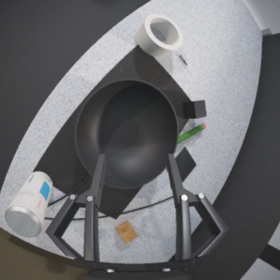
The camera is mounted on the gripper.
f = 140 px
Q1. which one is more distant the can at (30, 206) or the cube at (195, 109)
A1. the cube

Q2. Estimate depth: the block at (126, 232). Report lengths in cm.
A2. approximately 29.0 cm

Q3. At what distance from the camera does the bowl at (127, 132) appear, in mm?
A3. approximately 292 mm

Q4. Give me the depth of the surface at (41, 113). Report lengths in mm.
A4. approximately 221 mm

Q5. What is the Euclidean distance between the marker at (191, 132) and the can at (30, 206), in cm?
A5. approximately 35.9 cm

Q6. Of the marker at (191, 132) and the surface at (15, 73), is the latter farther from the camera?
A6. yes

